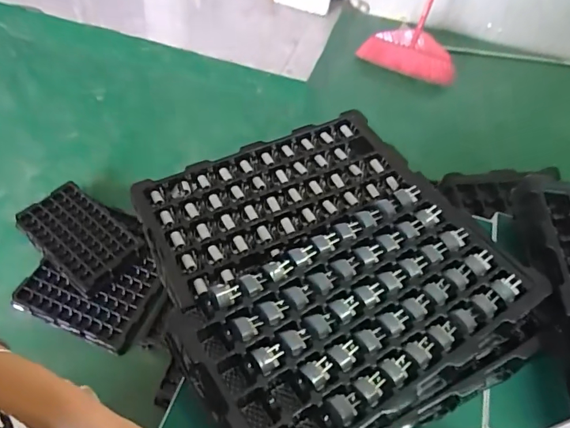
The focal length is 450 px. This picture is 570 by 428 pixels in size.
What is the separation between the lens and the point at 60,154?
1750 millimetres

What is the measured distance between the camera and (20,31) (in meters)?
2.084

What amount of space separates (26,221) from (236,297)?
3.944 feet

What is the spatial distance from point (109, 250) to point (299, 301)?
101.1cm

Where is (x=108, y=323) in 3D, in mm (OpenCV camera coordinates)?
(-490, 305, 1223)

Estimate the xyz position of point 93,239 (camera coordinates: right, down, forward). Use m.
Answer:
(-0.582, 0.076, 1.336)

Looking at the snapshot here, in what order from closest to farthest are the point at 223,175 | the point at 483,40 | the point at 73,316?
the point at 223,175, the point at 73,316, the point at 483,40

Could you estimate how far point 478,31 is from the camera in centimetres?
236.6

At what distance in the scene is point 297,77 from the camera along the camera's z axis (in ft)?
6.656

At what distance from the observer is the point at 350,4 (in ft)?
8.269

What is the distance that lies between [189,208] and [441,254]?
0.995ft

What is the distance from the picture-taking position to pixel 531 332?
0.510m

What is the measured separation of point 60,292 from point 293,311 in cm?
105.6

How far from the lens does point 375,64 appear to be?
2294mm

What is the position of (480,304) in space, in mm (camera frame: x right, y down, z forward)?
(203, 95, 492)

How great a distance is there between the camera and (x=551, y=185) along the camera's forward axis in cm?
59.1

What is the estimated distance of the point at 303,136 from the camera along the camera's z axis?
0.662 metres

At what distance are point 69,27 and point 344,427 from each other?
2253 millimetres

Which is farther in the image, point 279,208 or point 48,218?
point 48,218

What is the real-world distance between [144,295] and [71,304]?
0.673 ft

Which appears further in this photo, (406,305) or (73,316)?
(73,316)

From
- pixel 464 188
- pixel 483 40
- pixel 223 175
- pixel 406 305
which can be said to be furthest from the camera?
pixel 483 40
